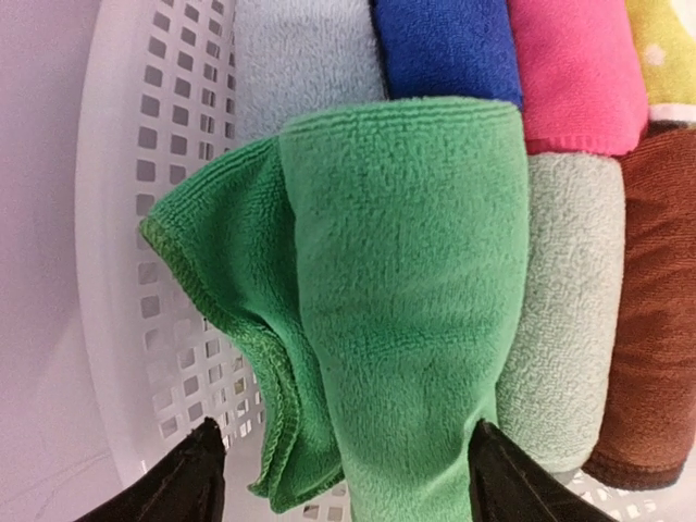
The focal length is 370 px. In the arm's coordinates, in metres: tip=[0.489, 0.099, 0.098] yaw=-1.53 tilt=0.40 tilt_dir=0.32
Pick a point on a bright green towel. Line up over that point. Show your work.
Bright green towel: pixel (407, 190)
Spot straight below the gripper: (346, 443)
Error right in the image ≈ 0.014 m
Error up in the image ≈ 0.066 m
Image right, in the arm's axes = (cos(yaw), sin(yaw)) = (cos(-1.53), sin(-1.53)) = (0.041, -0.999)
Image up, in the arm's axes = (-sin(yaw), cos(yaw)) = (0.999, 0.041)
Move = error right × image right + error up × image up = 0.014 × (0.041, -0.999) + 0.066 × (0.999, 0.041) = (0.067, -0.011) m
New position = tip + move = (0.489, 0.099) + (0.067, -0.011) = (0.556, 0.088) m
Distance to move = √(0.067² + (-0.011)²) = 0.068 m
Lined up before moving (within 0.02 m)? 0.068 ≥ 0.02, so no
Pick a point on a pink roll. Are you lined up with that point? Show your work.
Pink roll: pixel (583, 87)
Spot straight below the gripper: (346, 443)
Error right in the image ≈ 0.079 m
Error up in the image ≈ 0.109 m
Image right, in the arm's axes = (cos(yaw), sin(yaw)) = (cos(-1.53), sin(-1.53)) = (0.041, -0.999)
Image up, in the arm's axes = (-sin(yaw), cos(yaw)) = (0.999, 0.041)
Move = error right × image right + error up × image up = 0.079 × (0.041, -0.999) + 0.109 × (0.999, 0.041) = (0.112, -0.074) m
New position = tip + move = (0.489, 0.099) + (0.112, -0.074) = (0.601, 0.025) m
Distance to move = √(0.112² + (-0.074)²) = 0.134 m
Lined up (within 0.02 m)? 0.134 ≥ 0.02, so no
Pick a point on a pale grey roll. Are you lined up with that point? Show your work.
Pale grey roll: pixel (306, 57)
Spot straight below the gripper: (346, 443)
Error right in the image ≈ -0.016 m
Error up in the image ≈ 0.117 m
Image right, in the arm's axes = (cos(yaw), sin(yaw)) = (cos(-1.53), sin(-1.53)) = (0.041, -0.999)
Image up, in the arm's axes = (-sin(yaw), cos(yaw)) = (0.999, 0.041)
Move = error right × image right + error up × image up = -0.016 × (0.041, -0.999) + 0.117 × (0.999, 0.041) = (0.116, 0.021) m
New position = tip + move = (0.489, 0.099) + (0.116, 0.021) = (0.605, 0.120) m
Distance to move = √(0.116² + 0.021²) = 0.118 m
Lined up (within 0.02 m)? 0.118 ≥ 0.02, so no
